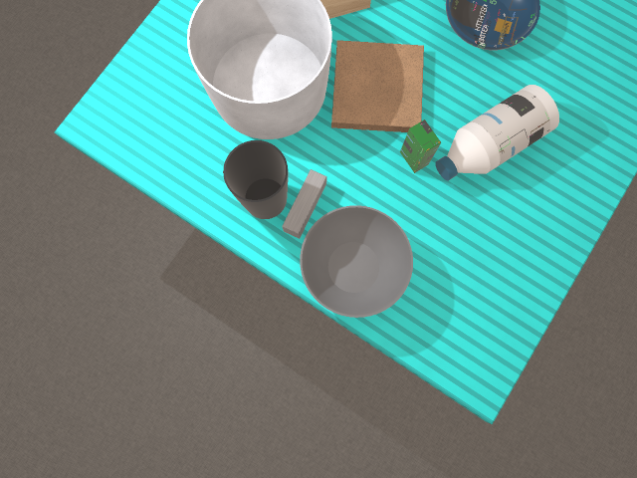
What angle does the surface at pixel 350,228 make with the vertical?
40 degrees

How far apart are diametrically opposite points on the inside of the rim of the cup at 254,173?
7.0 centimeters

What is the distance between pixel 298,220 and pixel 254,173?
8.8 centimeters

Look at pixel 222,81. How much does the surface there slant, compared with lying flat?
0 degrees

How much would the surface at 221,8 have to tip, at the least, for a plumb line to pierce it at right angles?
88 degrees

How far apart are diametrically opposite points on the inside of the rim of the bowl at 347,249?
13.4 centimeters

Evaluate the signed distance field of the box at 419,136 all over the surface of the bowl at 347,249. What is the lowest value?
8.7 centimeters

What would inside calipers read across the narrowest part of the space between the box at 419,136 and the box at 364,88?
1.6 centimeters

